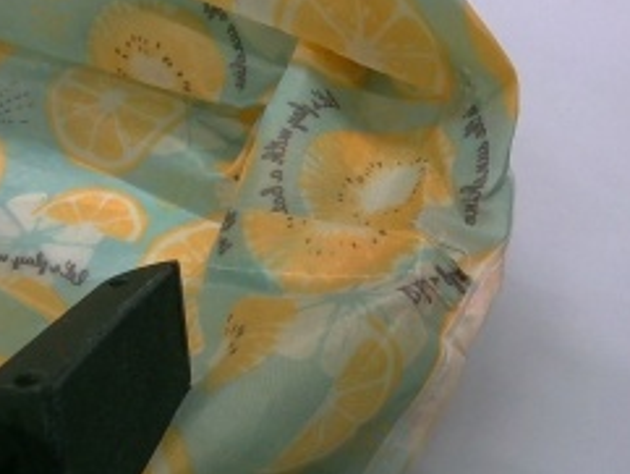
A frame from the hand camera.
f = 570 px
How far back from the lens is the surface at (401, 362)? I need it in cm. 11.2 cm.
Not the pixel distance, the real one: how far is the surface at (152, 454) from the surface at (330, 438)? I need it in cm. 3.6 cm.
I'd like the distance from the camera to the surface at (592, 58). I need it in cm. 27.7 cm.
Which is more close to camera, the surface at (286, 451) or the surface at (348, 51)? The surface at (286, 451).
